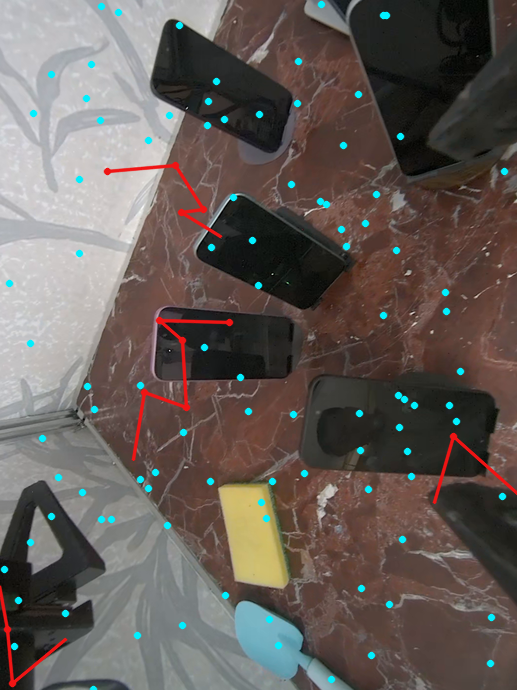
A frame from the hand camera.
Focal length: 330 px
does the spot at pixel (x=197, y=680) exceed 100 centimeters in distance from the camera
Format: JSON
{"answer": false}

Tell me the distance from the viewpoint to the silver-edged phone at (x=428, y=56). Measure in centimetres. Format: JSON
{"answer_cm": 20.9}

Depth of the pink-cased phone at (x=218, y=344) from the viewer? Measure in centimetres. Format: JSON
{"answer_cm": 33.6}

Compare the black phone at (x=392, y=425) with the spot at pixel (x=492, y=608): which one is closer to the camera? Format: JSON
{"answer": "black phone at (x=392, y=425)"}

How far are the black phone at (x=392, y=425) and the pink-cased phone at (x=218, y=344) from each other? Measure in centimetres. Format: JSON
{"answer_cm": 16.5}

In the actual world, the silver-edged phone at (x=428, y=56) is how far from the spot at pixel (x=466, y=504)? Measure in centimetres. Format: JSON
{"answer_cm": 26.7}

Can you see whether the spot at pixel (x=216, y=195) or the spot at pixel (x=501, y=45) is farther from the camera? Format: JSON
{"answer": "spot at pixel (x=216, y=195)"}

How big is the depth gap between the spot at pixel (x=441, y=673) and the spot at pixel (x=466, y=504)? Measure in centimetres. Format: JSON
{"answer_cm": 25.6}

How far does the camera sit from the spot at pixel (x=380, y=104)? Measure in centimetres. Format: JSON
{"answer_cm": 24.1}

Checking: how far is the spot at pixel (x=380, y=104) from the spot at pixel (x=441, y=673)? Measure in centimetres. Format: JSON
{"answer_cm": 51.4}

